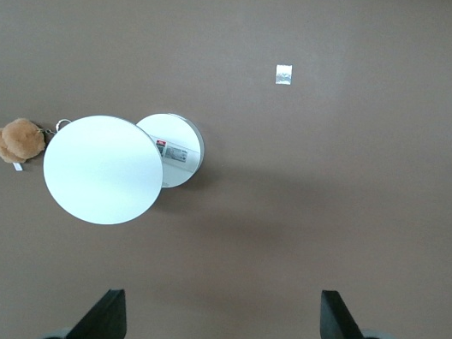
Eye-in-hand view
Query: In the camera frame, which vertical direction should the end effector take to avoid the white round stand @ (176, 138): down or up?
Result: Down.
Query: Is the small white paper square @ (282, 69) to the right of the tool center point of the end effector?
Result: Yes.
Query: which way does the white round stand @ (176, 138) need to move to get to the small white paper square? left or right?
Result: Right.
